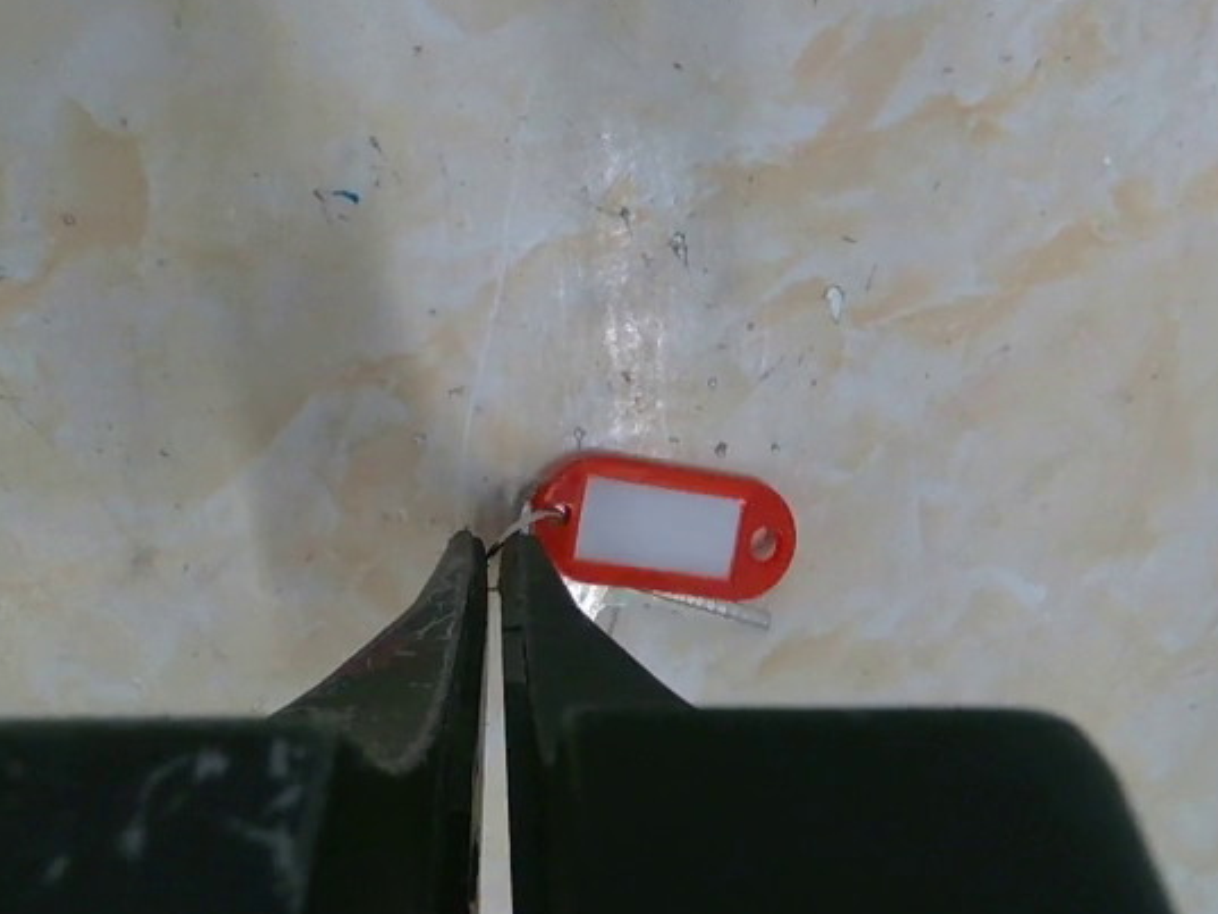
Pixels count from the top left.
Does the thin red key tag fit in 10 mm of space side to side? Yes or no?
No.
